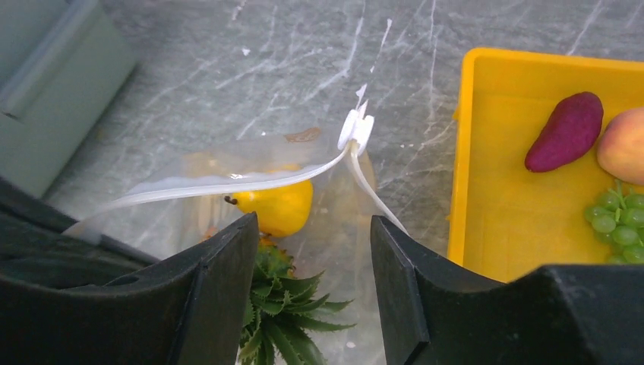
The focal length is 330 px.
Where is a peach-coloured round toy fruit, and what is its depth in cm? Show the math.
Position in the image: (620, 148)
Edges: (620, 114), (620, 179)
Apparent size = 179 − 114 = 65 px
Actual size ≈ 6.6 cm
Distance from the camera = focal length × actual size / apparent size = 330 × 6.6 / 65 = 33.5 cm
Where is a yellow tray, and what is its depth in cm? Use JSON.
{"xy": [519, 228], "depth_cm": 35.1}
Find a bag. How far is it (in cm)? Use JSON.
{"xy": [204, 207], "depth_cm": 39.3}
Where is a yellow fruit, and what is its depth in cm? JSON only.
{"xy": [280, 204], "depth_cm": 29.8}
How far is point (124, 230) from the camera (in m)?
0.394
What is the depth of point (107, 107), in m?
0.455
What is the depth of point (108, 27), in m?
0.402
